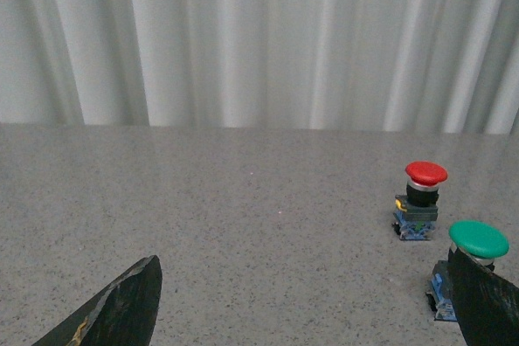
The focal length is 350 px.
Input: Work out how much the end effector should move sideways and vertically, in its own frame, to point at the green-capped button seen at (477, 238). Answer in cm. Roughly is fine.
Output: Right: 14 centimeters; down: 8 centimeters
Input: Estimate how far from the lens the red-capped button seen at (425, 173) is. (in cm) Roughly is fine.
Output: ~33 centimeters
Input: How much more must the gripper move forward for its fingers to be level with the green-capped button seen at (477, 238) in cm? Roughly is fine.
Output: ~11 centimeters
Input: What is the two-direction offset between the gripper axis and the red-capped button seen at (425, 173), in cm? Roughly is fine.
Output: Right: 14 centimeters; down: 8 centimeters
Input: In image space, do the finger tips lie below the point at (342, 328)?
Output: No
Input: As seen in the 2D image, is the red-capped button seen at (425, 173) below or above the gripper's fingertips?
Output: Above
